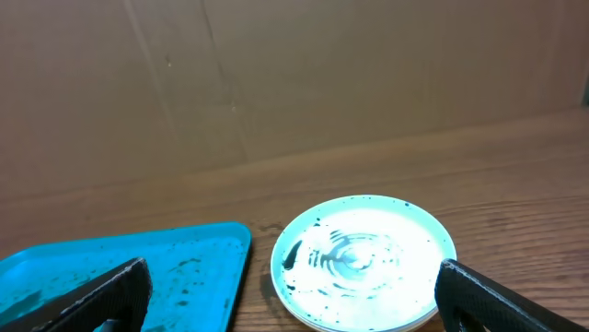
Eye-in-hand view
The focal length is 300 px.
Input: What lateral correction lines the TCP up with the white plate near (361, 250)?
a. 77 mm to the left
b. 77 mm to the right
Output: b. 77 mm to the right
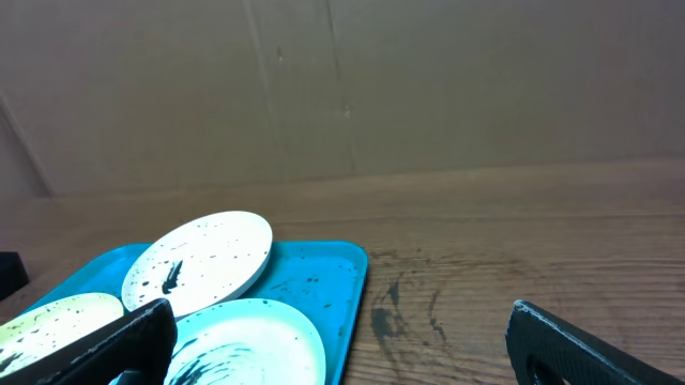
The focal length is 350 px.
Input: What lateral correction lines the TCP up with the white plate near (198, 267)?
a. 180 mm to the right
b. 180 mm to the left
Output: b. 180 mm to the left
